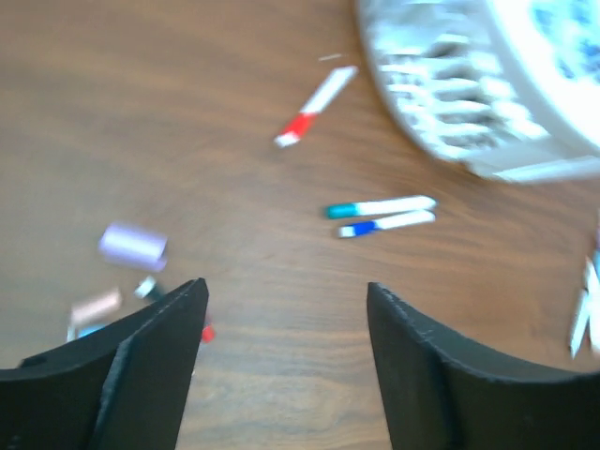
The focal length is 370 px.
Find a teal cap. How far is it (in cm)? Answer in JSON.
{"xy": [347, 210], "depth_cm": 33.3}
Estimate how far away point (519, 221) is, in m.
0.444
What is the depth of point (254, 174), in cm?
31.3
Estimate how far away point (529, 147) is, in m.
0.306
